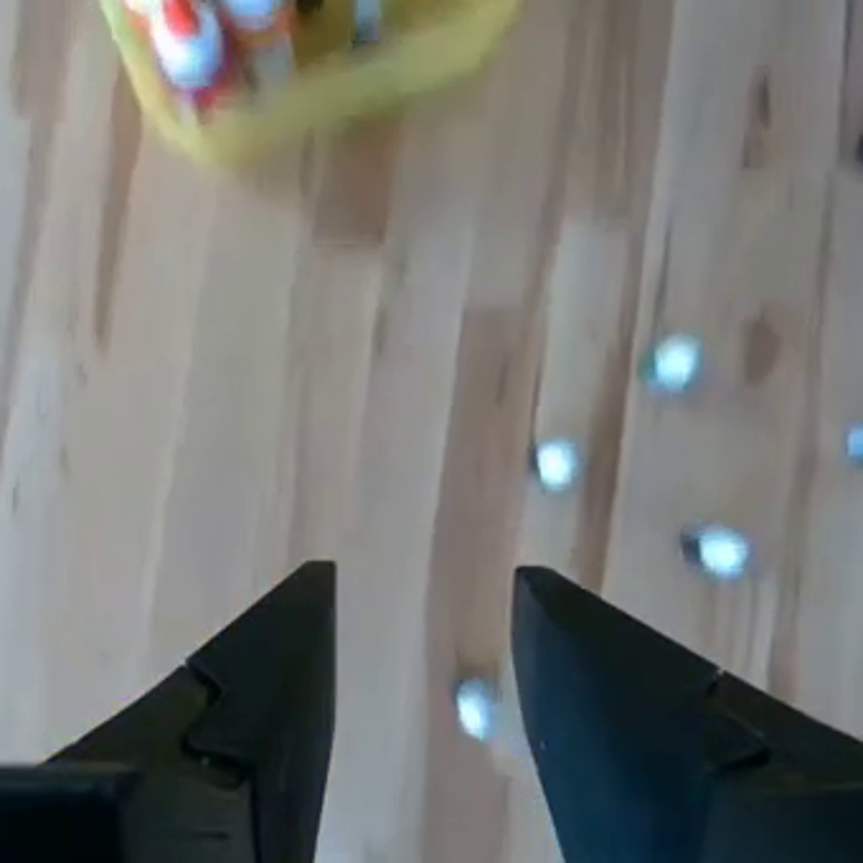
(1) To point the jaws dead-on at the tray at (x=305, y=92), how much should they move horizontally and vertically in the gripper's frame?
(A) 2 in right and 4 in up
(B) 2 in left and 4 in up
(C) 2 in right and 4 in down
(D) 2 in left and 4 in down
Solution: (B)
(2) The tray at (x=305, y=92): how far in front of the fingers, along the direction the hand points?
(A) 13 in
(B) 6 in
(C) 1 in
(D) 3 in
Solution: (A)
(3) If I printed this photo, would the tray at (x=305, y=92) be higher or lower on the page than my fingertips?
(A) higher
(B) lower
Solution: (A)
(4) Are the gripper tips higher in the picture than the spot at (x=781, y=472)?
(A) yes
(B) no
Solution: (B)
